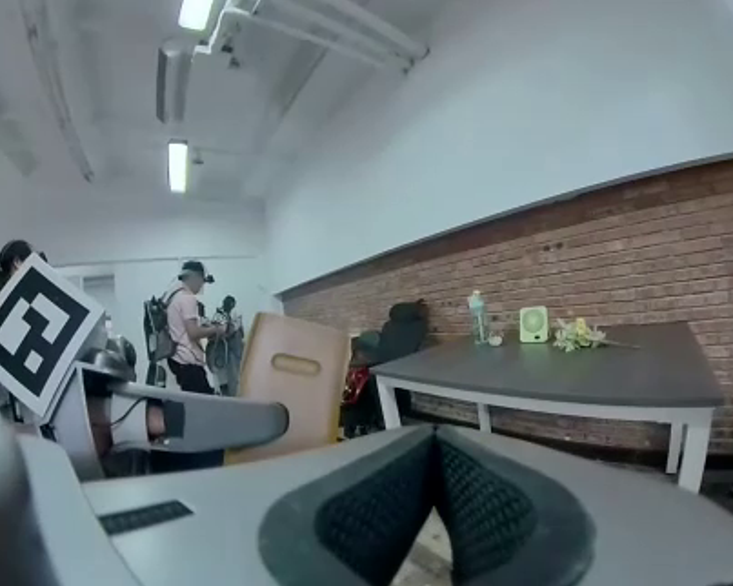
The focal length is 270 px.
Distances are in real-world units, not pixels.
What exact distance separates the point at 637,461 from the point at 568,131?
1720 millimetres

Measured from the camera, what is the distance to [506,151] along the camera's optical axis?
1.217 metres

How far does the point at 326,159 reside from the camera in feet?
9.372

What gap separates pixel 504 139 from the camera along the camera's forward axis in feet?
3.984

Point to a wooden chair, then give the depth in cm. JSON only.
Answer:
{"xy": [293, 375], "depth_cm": 20.7}

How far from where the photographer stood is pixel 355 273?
277.6 centimetres

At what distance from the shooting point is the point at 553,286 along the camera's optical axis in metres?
1.190

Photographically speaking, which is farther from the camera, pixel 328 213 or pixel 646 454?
pixel 328 213

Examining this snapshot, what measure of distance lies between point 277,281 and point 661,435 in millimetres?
4734

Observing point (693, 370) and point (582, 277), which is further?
point (582, 277)

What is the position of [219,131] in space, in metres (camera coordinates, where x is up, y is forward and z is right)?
(1.850, 2.974, -1.823)

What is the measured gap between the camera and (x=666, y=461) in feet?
2.245

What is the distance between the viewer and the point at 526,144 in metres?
1.117

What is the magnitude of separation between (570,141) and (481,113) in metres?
0.573

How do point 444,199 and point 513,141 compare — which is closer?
point 513,141

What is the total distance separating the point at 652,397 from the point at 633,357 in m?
0.294

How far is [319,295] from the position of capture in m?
3.544

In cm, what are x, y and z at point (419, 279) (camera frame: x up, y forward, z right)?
(10.4, 203.0, 38.9)
